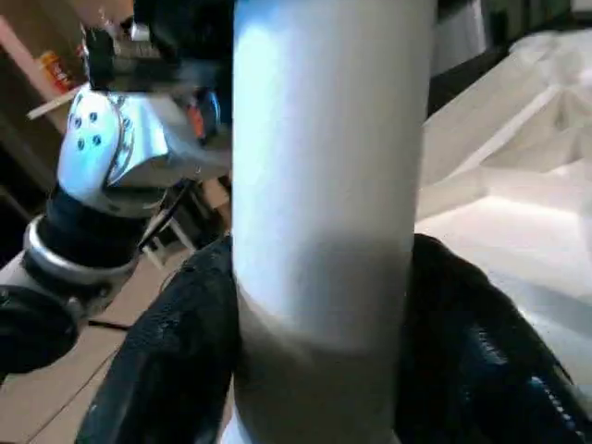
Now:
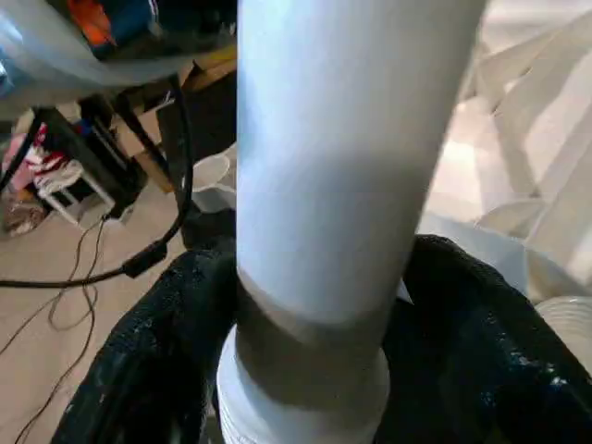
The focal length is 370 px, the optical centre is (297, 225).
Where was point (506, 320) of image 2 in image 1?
on the gripper
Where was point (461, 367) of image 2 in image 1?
on the gripper
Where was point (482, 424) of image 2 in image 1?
on the gripper
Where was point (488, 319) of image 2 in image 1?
on the gripper
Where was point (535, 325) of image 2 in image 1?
on the gripper
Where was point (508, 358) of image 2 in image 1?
on the gripper
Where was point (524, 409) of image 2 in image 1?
on the gripper
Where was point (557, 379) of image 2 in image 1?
on the gripper
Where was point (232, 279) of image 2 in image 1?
on the gripper
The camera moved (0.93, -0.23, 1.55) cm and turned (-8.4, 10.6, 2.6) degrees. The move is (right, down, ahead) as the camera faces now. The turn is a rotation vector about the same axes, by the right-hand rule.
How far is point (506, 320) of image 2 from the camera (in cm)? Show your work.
In image 1: it moves with the camera, so can't triangulate
Estimated depth: about 6.7 cm
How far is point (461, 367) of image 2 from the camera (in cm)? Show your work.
In image 1: it moves with the camera, so can't triangulate
Estimated depth: about 7.0 cm
